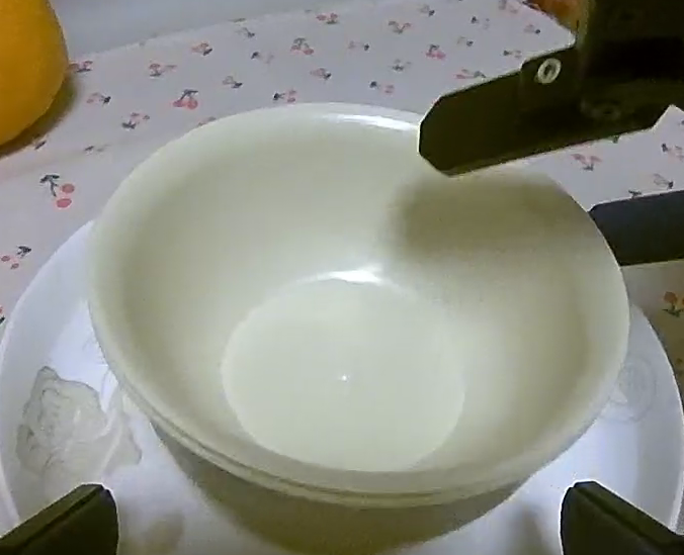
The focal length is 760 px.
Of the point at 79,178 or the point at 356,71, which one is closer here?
the point at 79,178

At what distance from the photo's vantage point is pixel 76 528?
0.11m

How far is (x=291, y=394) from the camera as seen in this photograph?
16.6cm

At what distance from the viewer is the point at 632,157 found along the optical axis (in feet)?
1.05

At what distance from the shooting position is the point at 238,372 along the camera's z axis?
0.555ft

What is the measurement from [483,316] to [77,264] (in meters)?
0.10

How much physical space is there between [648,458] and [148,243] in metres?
0.12

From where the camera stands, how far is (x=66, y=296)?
0.582 ft

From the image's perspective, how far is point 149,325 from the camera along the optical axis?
5.89 inches

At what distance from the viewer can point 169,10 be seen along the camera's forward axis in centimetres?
38.2

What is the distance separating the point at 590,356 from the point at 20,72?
23.0cm

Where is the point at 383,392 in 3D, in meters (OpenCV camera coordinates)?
(0.010, 0.026, 0.168)

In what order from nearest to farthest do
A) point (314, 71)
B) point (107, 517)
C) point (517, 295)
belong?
point (107, 517)
point (517, 295)
point (314, 71)

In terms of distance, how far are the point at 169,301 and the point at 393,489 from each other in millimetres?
73

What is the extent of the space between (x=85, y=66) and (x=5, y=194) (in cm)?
10.7

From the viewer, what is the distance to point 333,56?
0.36 meters

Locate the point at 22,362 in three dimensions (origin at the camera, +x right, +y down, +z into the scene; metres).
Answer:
(-0.073, 0.019, 0.158)

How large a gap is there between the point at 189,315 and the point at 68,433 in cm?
3.9

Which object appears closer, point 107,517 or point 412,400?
point 107,517

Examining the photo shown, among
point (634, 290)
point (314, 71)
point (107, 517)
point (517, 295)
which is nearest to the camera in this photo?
point (107, 517)

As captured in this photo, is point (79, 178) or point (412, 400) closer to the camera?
point (412, 400)

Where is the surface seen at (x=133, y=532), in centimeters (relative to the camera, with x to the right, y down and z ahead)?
(-4.4, 5.3, 14.7)

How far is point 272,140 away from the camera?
0.17m
